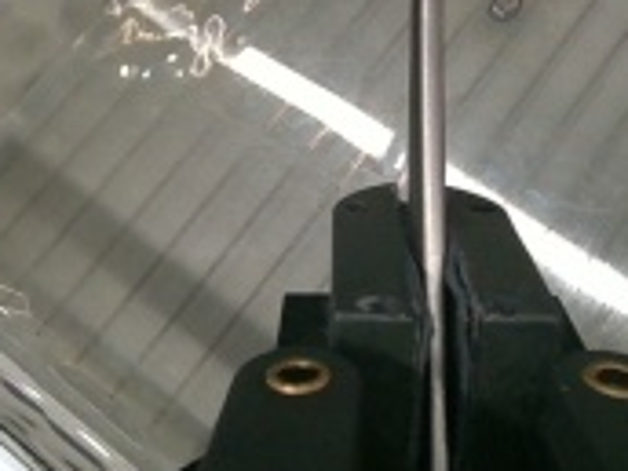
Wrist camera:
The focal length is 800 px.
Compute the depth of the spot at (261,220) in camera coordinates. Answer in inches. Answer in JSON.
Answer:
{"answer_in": 6.7}
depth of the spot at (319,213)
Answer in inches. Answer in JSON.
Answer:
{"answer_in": 6.7}
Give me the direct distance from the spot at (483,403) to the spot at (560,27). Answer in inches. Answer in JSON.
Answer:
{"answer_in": 4.8}
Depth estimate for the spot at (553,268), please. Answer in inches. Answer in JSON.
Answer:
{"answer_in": 6.5}
